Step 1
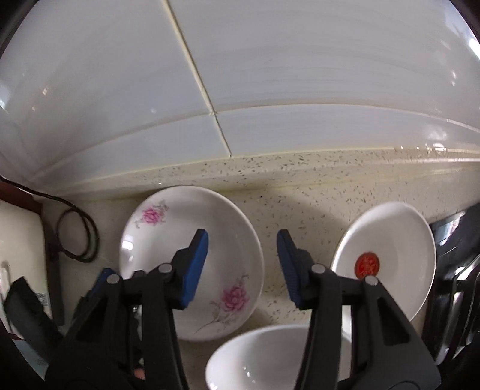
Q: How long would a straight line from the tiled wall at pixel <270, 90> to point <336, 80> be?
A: ~4.4 cm
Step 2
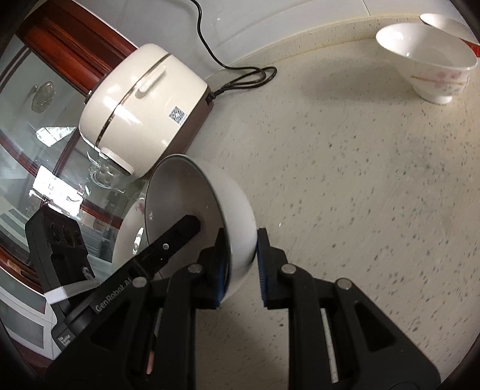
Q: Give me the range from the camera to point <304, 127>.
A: 16.7 cm, roughly.
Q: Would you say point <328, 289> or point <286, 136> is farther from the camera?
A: It would be point <286, 136>.
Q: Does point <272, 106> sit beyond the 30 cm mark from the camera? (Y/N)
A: N
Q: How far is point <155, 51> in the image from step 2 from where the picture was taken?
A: Roughly 25.2 cm from the viewpoint.
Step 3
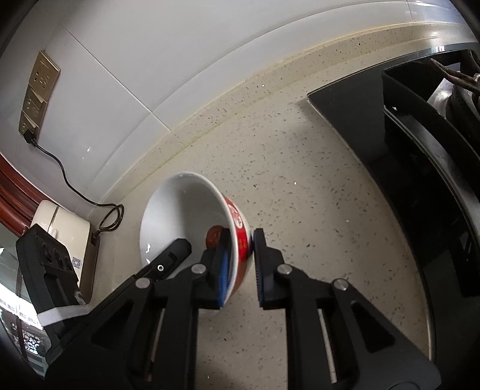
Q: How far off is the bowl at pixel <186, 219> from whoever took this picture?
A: Roughly 15.9 cm.
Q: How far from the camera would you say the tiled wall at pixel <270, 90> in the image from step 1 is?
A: Close to 10.3 cm.
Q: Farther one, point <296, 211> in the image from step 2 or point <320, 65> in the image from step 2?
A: Point <320, 65> in the image from step 2 is more distant.
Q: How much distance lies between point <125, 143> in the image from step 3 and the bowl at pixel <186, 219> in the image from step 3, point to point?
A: Somewhere around 29.9 cm.
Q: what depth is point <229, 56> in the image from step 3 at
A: About 25.4 cm.
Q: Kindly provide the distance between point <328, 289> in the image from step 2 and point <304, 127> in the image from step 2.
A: About 14.7 cm apart.
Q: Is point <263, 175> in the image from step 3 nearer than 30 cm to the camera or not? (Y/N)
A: Y
